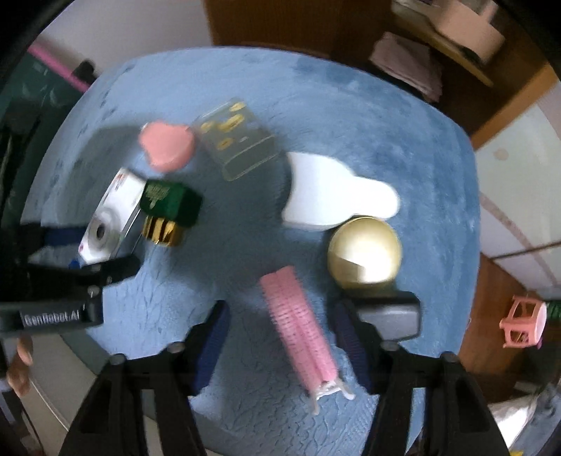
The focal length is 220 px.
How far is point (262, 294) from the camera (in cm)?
14.3
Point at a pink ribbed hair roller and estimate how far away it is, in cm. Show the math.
Pixel: (298, 330)
Edges: (285, 348), (322, 330)
Apparent size = √((322 − 285)² + (348 − 330)²) = 41 px
Actual size ≈ 2.4 cm
Depth = focal length × actual size / apparent size = 220 × 2.4 / 41 = 12.9 cm
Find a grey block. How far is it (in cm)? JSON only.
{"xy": [389, 315], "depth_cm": 11.6}
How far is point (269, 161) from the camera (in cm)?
15.9
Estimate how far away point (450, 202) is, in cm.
15.7
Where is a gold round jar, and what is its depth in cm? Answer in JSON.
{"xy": [364, 253], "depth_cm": 13.4}
